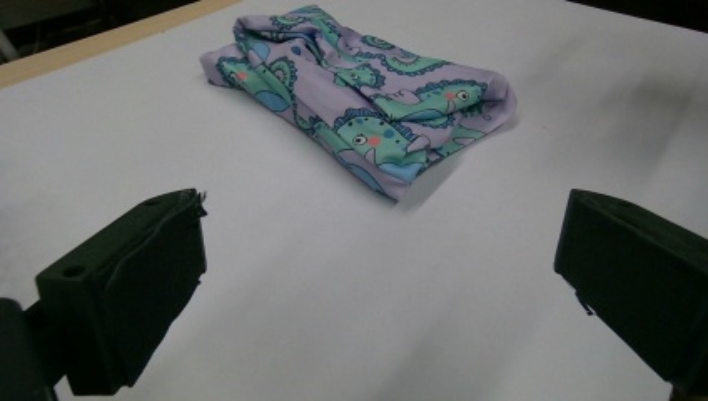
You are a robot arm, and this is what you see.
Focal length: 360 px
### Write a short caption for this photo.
Gripper facing a purple cloth with green cartoon creatures

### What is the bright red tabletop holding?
The tabletop is white, not red, and it holds a crumpled patterned cloth.

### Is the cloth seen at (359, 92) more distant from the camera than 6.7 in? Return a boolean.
True

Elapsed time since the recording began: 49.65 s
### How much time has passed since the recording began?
49.65 seconds have passed since the recording began.

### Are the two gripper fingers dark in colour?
Yes, they are dark.

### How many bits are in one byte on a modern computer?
Eight bits

